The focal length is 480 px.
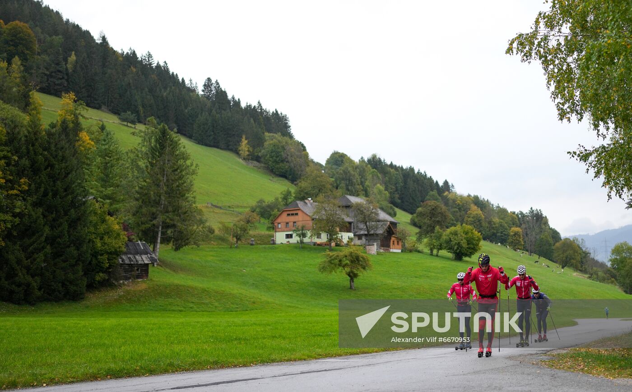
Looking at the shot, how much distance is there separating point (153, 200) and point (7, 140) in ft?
60.5

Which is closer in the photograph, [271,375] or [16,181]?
[271,375]

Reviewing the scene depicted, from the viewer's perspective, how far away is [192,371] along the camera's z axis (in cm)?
1294

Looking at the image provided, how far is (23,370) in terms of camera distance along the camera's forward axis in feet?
40.8

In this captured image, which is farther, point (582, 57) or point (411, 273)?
point (411, 273)

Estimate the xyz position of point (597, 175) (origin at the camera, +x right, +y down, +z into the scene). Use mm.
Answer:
(9260, -683, 15938)

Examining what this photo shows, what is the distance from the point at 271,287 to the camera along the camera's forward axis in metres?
53.4

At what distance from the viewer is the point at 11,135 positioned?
38312 millimetres

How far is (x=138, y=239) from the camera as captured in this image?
54.8m

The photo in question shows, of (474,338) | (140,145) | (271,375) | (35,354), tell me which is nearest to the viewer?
(271,375)

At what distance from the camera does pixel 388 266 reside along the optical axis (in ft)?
233

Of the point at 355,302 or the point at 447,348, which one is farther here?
the point at 355,302

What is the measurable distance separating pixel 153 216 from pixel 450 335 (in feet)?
135

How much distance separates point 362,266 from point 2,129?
1445 inches

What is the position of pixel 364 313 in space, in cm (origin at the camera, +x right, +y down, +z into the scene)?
(358, 861, 3541)

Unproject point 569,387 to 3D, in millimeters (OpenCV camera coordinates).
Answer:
(4676, 3537, 8953)

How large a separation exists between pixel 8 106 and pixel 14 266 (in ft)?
151

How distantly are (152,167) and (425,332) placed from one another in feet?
139

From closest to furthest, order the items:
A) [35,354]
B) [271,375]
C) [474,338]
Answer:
1. [271,375]
2. [35,354]
3. [474,338]

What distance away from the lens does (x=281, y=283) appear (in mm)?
55125

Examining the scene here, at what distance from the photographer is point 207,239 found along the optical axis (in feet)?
261

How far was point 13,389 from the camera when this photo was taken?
10828 millimetres

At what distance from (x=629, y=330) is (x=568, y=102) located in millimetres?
12881
